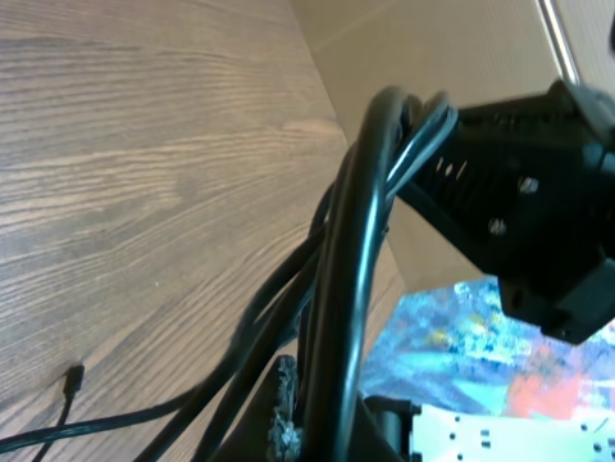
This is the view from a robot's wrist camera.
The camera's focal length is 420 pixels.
- farther from lens, the spot at (236,85) or the spot at (397,417): the spot at (236,85)
- farther from lens, the spot at (463,35) or the spot at (529,207): the spot at (463,35)
- farther from lens, the spot at (477,358) or the spot at (445,444): the spot at (477,358)
- the spot at (460,306) z distance from camera: 95 cm
- the spot at (477,358)–the spot at (463,35) distance: 70 cm
